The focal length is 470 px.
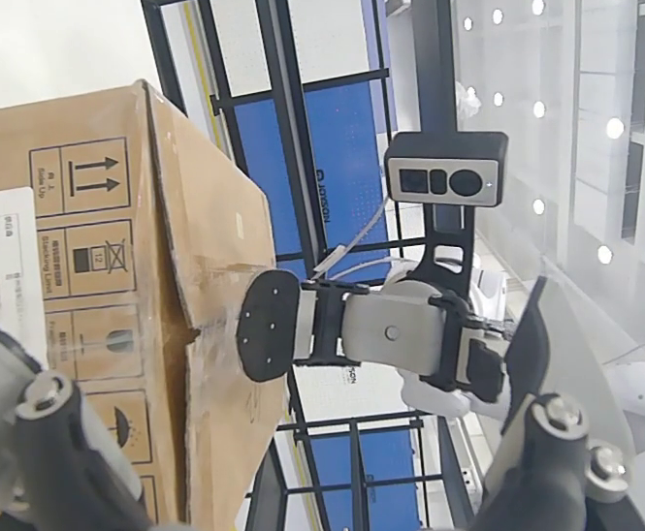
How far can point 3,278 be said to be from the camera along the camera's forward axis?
0.672 feet

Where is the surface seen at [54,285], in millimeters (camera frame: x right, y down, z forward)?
(-121, 9, 205)

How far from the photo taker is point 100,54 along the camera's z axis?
50.0cm

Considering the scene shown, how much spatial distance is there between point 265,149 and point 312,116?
37.3 centimetres

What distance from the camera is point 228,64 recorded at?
2.806 m

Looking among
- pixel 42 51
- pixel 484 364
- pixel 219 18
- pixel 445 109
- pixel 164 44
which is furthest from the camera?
pixel 219 18

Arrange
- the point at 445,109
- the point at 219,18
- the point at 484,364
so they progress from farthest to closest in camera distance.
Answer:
the point at 219,18, the point at 445,109, the point at 484,364

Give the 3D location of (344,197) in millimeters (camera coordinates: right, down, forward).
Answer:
(152, -467, 3191)

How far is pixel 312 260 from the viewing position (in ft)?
3.604

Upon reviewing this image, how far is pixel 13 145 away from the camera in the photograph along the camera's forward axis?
0.206 meters

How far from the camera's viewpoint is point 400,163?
0.267m

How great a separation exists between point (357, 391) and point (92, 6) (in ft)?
11.546

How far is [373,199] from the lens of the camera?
320.3cm

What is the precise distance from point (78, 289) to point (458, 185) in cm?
20.3

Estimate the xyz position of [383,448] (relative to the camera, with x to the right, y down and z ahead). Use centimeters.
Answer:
(46.2, 138.1, 351.7)

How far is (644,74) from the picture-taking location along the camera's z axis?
4.410m

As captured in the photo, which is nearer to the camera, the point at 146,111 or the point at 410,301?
the point at 146,111

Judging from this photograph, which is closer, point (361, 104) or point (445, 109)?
point (445, 109)

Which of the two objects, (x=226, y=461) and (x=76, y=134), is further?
(x=226, y=461)

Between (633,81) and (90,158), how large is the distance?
221.39 inches

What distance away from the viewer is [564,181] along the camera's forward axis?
534.0 cm

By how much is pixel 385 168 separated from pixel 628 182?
18.593 feet
